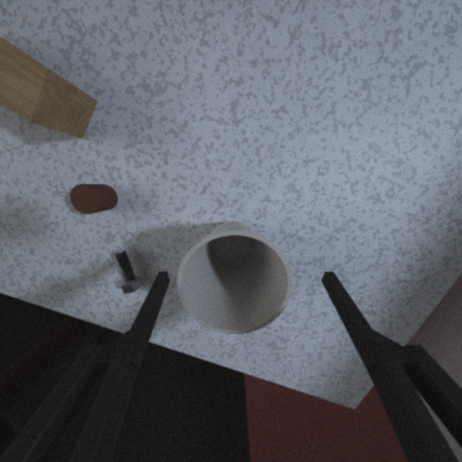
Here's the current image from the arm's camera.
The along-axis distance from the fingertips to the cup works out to 3 cm.
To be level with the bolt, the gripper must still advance 5 cm.
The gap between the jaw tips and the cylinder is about 14 cm.
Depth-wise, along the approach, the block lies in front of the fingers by 7 cm.
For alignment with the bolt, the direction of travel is left.
